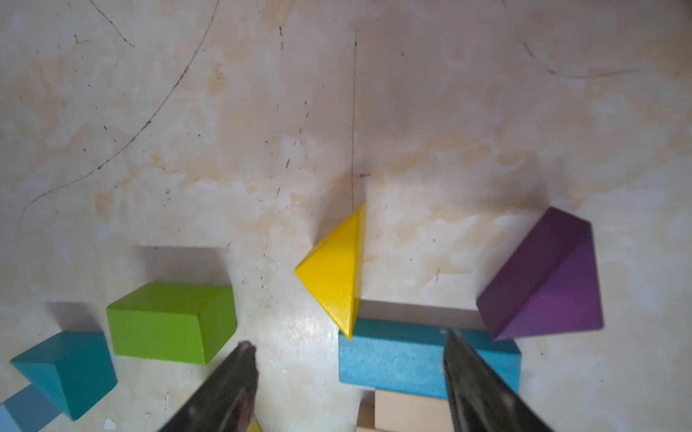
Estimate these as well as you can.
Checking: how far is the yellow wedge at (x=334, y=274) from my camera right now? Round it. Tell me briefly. Somewhere near 13cm.
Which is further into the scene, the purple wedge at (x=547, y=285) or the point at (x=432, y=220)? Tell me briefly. The point at (x=432, y=220), I'd say.
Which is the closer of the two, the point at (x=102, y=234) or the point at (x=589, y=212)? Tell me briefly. The point at (x=589, y=212) sits closer.
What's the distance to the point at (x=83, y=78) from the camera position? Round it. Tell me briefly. Somewhere near 17cm.
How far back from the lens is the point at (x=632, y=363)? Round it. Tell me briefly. Looks like 14cm.
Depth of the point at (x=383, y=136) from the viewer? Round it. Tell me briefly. I'd estimate 14cm.
